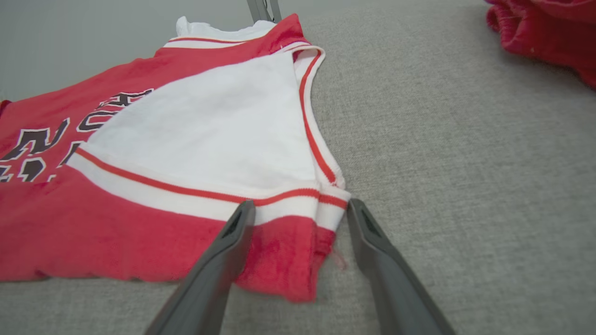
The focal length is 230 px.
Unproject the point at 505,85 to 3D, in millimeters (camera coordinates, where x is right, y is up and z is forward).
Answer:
(127, 60, 132)

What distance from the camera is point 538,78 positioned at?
5.13 inches

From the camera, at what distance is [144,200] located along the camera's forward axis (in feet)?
0.398

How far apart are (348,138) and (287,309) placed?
91 mm

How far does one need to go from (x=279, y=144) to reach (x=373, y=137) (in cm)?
5.3

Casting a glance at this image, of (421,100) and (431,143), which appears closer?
(431,143)

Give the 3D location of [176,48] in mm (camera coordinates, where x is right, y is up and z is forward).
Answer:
(-127, 144, 237)

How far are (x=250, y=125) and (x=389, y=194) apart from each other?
9.2cm

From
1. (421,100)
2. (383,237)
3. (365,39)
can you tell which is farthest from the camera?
(365,39)

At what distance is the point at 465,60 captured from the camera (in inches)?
6.04

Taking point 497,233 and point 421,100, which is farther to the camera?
point 421,100

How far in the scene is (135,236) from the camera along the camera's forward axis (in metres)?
0.110

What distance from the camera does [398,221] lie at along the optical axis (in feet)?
0.319

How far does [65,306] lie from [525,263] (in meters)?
0.197

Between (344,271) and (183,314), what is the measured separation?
0.192 ft

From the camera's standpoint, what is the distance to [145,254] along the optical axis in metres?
0.103

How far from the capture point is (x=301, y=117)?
0.140 m

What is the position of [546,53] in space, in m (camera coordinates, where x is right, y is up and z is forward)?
(0.149, 0.078, 0.125)

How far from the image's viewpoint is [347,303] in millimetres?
85

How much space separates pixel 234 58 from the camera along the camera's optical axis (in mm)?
203

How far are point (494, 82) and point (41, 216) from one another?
0.278 metres

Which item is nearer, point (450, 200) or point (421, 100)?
point (450, 200)

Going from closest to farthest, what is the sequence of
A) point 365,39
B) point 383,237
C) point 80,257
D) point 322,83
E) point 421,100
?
point 383,237 < point 80,257 < point 421,100 < point 322,83 < point 365,39
